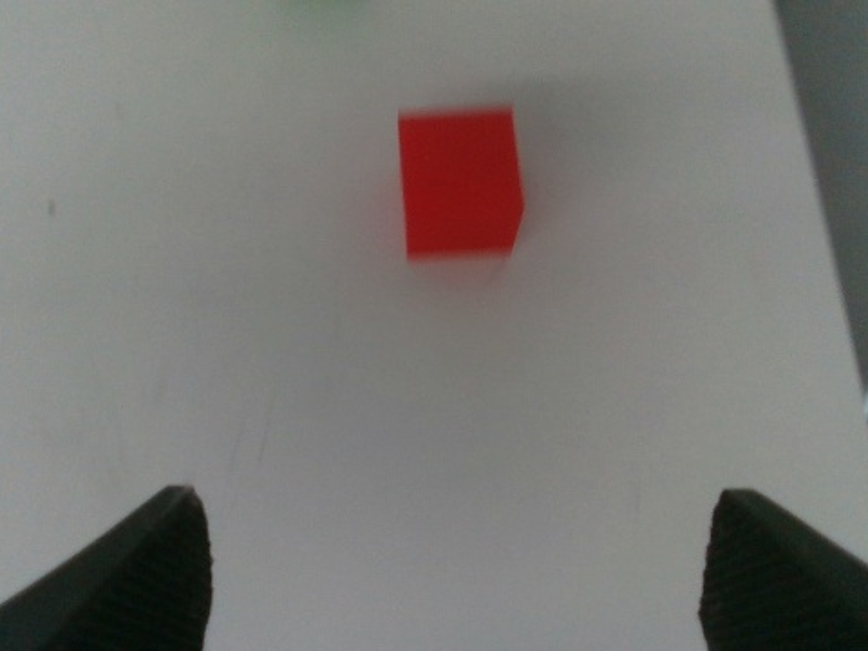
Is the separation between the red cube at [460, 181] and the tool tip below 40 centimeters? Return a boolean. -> true
